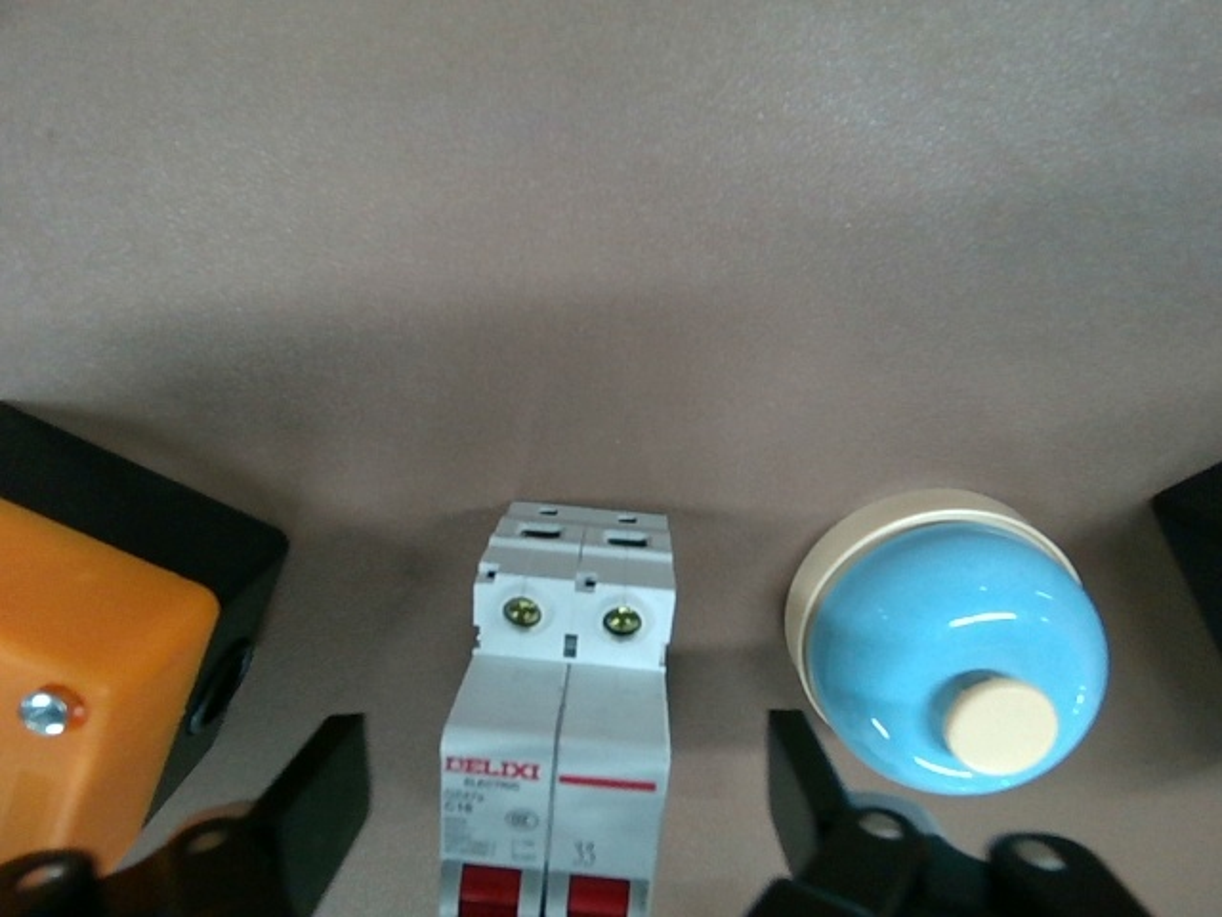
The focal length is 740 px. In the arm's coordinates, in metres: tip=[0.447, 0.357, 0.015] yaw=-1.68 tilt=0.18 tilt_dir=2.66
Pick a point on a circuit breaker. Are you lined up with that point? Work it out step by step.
Circuit breaker: pixel (564, 734)
Where the gripper would land: (566, 730)
Offset right in the picture ≈ 0.006 m
Offset up in the picture ≈ 0.031 m
Picture right, in the arm's axes = (cos(yaw), sin(yaw)) = (cos(-1.68), sin(-1.68)) = (-0.109, -0.994)
Picture up, in the arm's axes = (-sin(yaw), cos(yaw)) = (0.994, -0.109)
Move = offset right × picture right + offset up × picture up = 0.006 × (-0.109, -0.994) + 0.031 × (0.994, -0.109) = (0.030, -0.009) m
New position = tip + move = (0.447, 0.357) + (0.030, -0.009) = (0.477, 0.348) m
Distance to move = √(0.030² + (-0.009)²) = 0.031 m
Lined up (within 0.02 m)? 0.031 ≥ 0.02, so no
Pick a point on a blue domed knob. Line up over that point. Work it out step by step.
Blue domed knob: pixel (948, 642)
Where the gripper would land: (566, 730)
Offset right in the picture ≈ 0.074 m
Offset up in the picture ≈ 0.033 m
Picture right, in the arm's axes = (cos(yaw), sin(yaw)) = (cos(-1.68), sin(-1.68)) = (-0.109, -0.994)
Picture up, in the arm's axes = (-sin(yaw), cos(yaw)) = (0.994, -0.109)
Move = offset right × picture right + offset up × picture up = 0.074 × (-0.109, -0.994) + 0.033 × (0.994, -0.109) = (0.025, -0.077) m
New position = tip + move = (0.447, 0.357) + (0.025, -0.077) = (0.472, 0.280) m
Distance to move = √(0.025² + (-0.077)²) = 0.081 m
Lined up to begin with (within 0.02 m)? 0.081 ≥ 0.02, so no
